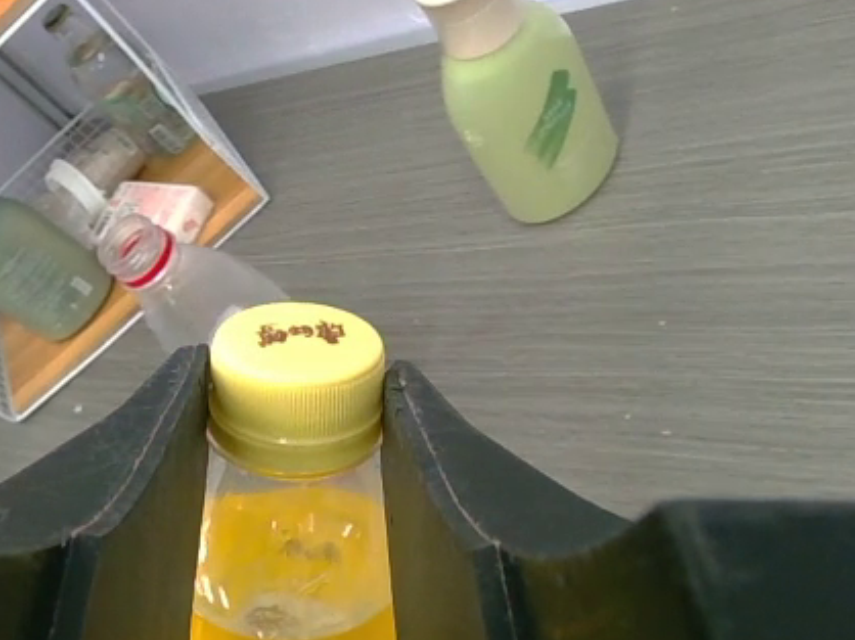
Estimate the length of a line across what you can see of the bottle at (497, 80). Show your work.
True span ≈ 7.8 cm
Edge pixels: (446, 105), (575, 43)
Span in pixels = √((575 − 446)² + (105 − 43)²) = 143 px
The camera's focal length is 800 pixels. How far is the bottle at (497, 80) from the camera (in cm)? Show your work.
Depth = focal length × true span ÷ span in pixels = 800 × 7.8 ÷ 143 = 43.6 cm
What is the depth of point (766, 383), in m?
0.394
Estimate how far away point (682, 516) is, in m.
0.035
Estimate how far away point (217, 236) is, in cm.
67.8
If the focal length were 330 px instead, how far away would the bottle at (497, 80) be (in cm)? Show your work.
Depth = focal length × true span ÷ span in pixels = 330 × 7.8 ÷ 143 = 18.0 cm
